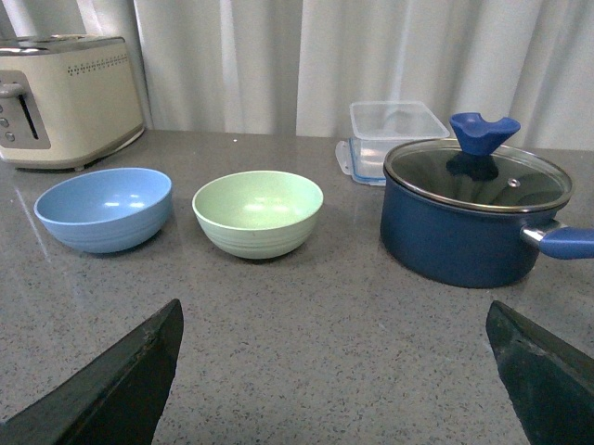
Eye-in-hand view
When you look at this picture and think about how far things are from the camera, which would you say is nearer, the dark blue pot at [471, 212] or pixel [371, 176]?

dark blue pot at [471, 212]

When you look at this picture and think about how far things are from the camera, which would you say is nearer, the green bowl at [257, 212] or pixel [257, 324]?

pixel [257, 324]

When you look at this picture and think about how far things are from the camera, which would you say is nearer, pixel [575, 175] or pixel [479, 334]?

pixel [479, 334]

